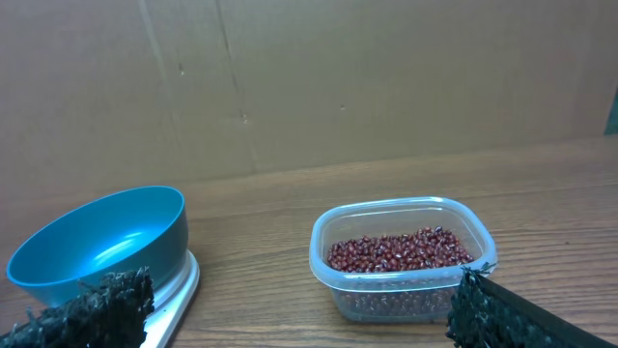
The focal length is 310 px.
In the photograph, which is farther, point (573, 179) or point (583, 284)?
point (573, 179)

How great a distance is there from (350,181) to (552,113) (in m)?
0.39

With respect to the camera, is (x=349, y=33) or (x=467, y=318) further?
(x=349, y=33)

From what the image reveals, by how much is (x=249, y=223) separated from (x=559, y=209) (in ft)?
1.39

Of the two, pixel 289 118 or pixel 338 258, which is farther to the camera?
pixel 289 118

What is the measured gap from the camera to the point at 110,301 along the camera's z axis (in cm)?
7.5

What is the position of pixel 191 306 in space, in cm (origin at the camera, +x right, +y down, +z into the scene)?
(-12.8, 15.0, 34.6)

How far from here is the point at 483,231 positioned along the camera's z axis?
27.0cm

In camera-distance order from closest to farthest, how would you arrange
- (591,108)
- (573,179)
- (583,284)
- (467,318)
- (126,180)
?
1. (467,318)
2. (583,284)
3. (573,179)
4. (591,108)
5. (126,180)

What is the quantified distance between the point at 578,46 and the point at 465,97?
7.25 inches

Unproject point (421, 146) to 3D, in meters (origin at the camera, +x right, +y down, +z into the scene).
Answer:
(0.222, -0.050, 0.604)

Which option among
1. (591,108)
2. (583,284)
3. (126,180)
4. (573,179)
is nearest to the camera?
(583,284)

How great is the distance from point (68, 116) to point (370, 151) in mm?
619

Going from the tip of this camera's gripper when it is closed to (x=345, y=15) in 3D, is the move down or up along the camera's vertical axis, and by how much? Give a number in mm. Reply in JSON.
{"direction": "up", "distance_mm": 297}

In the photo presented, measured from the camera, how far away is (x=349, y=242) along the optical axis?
341 millimetres

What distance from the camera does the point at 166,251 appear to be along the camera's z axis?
31.1 cm

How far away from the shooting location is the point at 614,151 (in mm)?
507

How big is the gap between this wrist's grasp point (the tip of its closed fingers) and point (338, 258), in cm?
22.8

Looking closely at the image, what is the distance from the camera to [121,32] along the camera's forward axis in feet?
1.85

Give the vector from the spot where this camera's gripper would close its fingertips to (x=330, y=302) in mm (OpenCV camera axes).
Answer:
(25, 99, 229)

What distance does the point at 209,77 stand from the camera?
1.920 feet

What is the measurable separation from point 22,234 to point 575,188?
2.997ft

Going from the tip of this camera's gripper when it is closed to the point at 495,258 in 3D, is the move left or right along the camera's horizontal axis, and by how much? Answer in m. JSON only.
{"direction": "right", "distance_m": 0.150}

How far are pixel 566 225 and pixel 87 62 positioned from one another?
805 millimetres

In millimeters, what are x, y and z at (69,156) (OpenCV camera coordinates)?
(-515, -35, 673)

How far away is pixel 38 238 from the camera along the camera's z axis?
0.34m

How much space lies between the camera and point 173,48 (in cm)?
56.9
